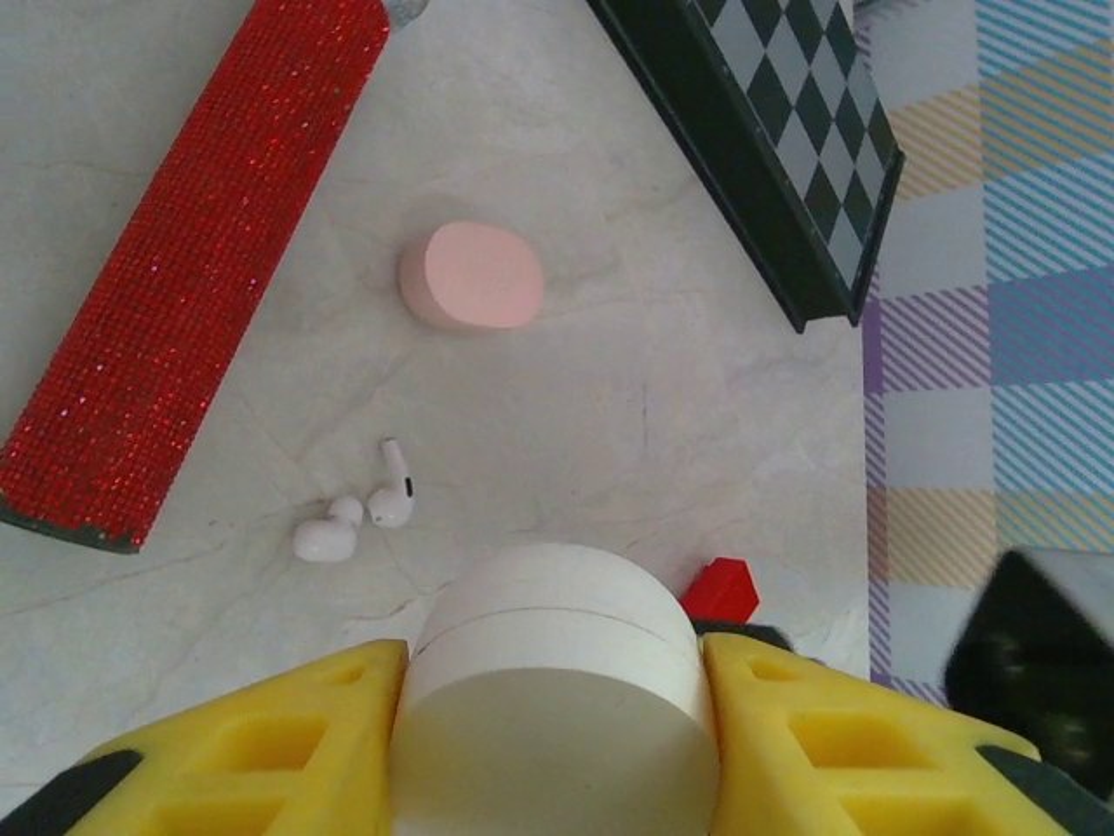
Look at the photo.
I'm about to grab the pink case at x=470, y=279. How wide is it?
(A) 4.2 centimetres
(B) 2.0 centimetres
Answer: A
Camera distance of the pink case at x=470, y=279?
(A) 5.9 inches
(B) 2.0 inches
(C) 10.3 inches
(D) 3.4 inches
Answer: C
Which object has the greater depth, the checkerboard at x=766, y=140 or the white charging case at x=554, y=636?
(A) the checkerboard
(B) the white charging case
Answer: A
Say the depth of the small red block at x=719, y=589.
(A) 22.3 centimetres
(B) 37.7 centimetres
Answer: B
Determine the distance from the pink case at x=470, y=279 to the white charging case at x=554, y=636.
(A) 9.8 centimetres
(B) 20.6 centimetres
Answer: B
